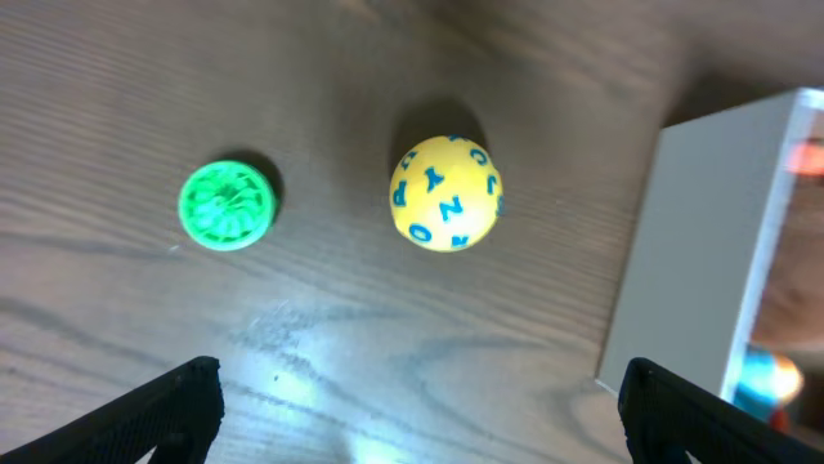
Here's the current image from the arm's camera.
1. Distance between end-effector fingertips and the yellow ball located at <447, 186>?
[1] 25 inches
[2] 2 inches
[3] 11 inches
[4] 5 inches
4
